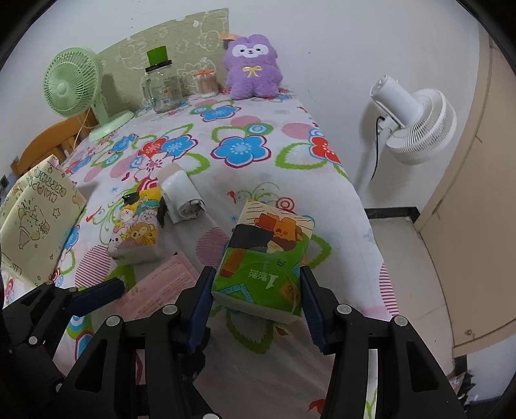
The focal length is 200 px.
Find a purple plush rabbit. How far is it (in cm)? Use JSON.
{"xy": [250, 58], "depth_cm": 36.2}
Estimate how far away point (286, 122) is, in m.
0.31
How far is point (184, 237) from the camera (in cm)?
17.1
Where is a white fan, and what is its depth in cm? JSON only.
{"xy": [409, 131], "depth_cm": 39.8}
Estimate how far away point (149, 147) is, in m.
0.30
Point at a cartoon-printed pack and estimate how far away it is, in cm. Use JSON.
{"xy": [257, 281], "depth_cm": 10.5}
